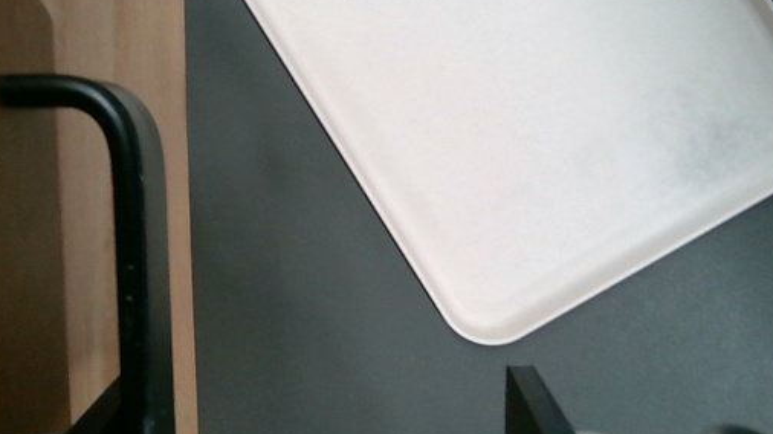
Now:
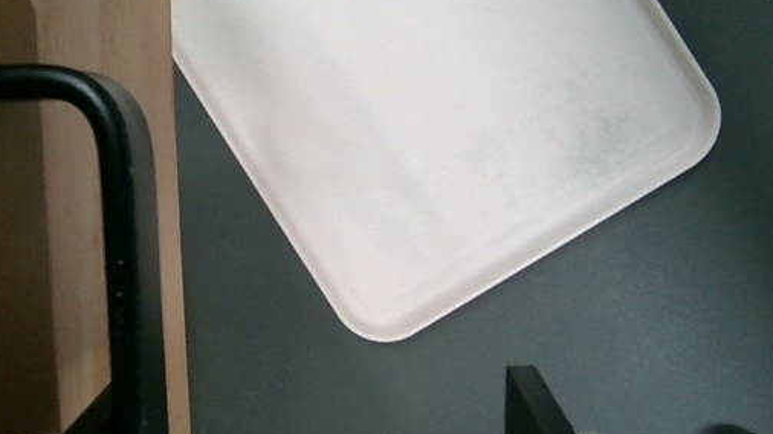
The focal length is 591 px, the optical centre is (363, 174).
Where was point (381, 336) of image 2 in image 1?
[487, 339]
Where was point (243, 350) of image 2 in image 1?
[344, 351]
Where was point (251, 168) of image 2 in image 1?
[357, 169]
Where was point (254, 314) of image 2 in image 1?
[355, 314]
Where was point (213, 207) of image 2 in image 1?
[316, 207]
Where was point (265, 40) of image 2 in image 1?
[373, 42]
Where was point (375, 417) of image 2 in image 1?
[475, 420]
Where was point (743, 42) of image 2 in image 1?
out of view
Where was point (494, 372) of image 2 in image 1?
[597, 375]
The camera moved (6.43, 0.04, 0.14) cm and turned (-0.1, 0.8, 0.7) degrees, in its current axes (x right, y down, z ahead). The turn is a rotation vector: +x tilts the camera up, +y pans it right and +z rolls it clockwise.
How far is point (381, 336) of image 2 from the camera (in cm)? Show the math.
In image 1: (487, 339)
Lens distortion: small
Corrected for the turn = (487, 339) rotated by (0.1, -0.8, -0.7) degrees = (480, 336)
Parallax in x = 480 − 381 = 99 px
Pixels from centre = 480 − 363 = 117 px
Depth = (focal length × move right − pixels from centre × move ahead) ÷ parallax = (591 × 6.43 − 117 × 0.14) ÷ 99 = (3800.13 − 16.38) ÷ 99 = 3783.75 ÷ 99 = 38.2 cm
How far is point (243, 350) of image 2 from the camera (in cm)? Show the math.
In image 1: (344, 351)
Lens distortion: small
Corrected for the turn = (344, 351) rotated by (0.1, -0.8, -0.7) degrees = (338, 350)
Parallax in x = 338 − 243 = 95 px
Pixels from centre = 338 − 363 = -25 px
Depth = (focal length × move right − pixels from centre × move ahead) ÷ parallax = (591 × 6.43 − (-25) × 0.14) ÷ 95 = (3800.13 − (-3.5)) ÷ 95 = 3803.63 ÷ 95 = 40.0 cm
